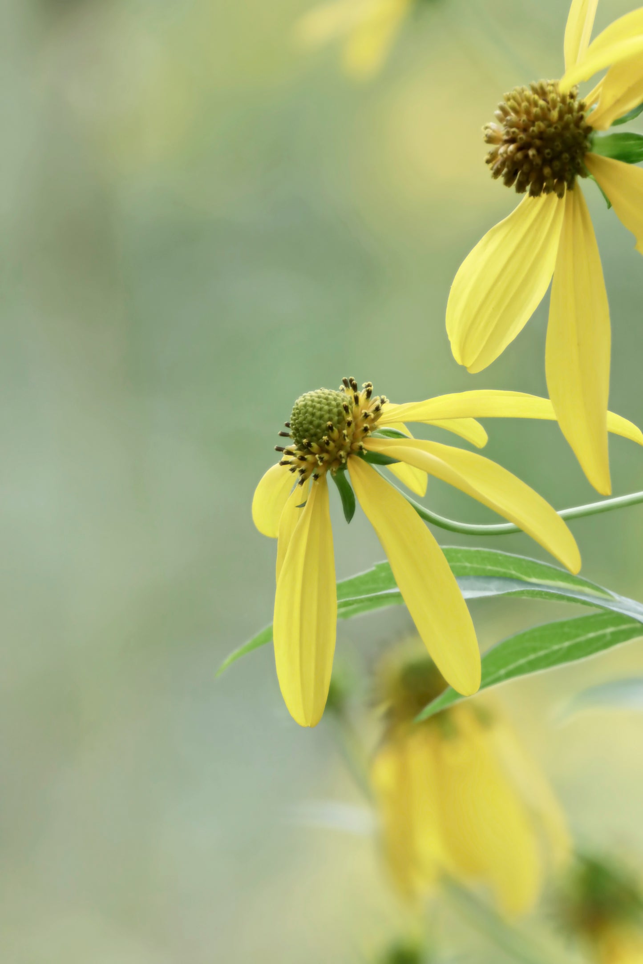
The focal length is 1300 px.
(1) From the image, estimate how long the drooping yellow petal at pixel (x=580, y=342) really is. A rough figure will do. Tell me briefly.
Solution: Somewhere around 0.04 m.
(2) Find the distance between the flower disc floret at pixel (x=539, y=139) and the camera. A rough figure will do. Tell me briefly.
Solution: Maybe 0.17 m.
